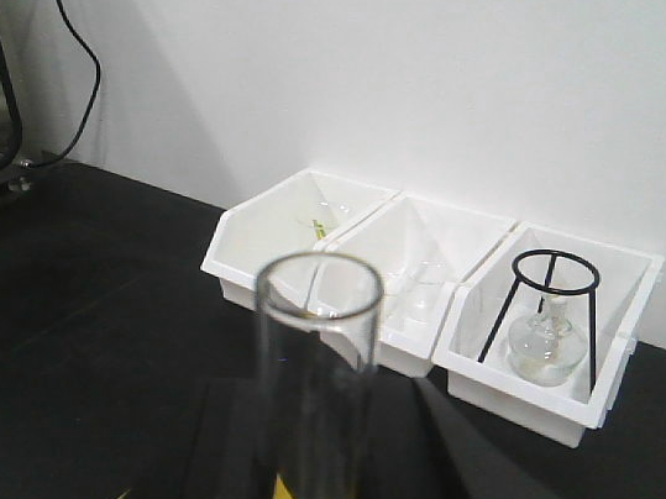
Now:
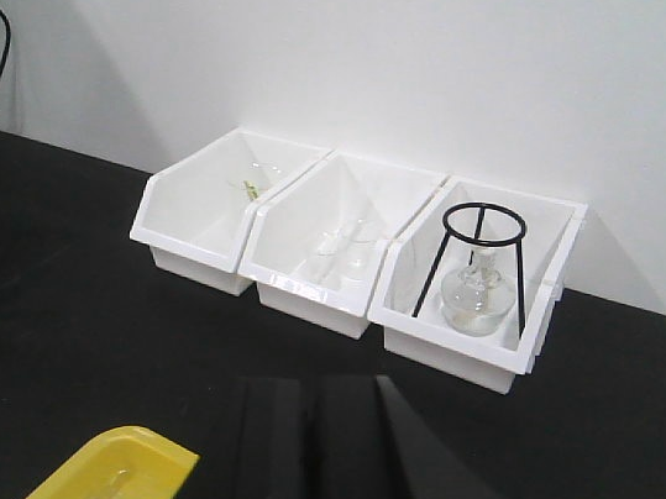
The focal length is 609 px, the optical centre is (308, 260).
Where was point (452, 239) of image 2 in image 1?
[522, 285]
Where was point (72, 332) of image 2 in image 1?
[143, 358]
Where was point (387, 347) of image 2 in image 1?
[451, 392]
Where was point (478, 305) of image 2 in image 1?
[547, 354]
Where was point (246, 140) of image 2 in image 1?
[315, 179]
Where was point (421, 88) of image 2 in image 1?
[493, 134]
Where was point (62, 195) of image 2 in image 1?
[138, 226]
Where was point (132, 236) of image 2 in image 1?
[204, 268]
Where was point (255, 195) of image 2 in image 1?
[322, 234]
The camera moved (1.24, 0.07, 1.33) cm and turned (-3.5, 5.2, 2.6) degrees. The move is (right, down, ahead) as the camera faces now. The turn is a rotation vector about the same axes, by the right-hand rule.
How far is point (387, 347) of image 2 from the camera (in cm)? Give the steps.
Same point in image 1: (451, 392)
Lens distortion: small
Corrected for the turn = (451, 392) rotated by (3.5, -5.2, -2.6) degrees = (397, 346)
Parallax in x = 397 − 387 = 10 px
Pixels from centre = 397 − 308 = 89 px
Depth = (focal length × move right − pixels from centre × move ahead) / parallax = (609 × 1.24 − 89 × 1.33) / 10 = (755.16 − 118.37) / 10 = 636.79 / 10 = 63.7 cm
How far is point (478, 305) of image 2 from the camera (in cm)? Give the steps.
Same point in image 1: (547, 354)
Lens distortion: small
Corrected for the turn = (547, 354) rotated by (3.5, -5.2, -2.6) degrees = (487, 305)
Parallax in x = 487 − 478 = 9 px, too small to triangulate
Estimated depth ≈ 66.6 cm
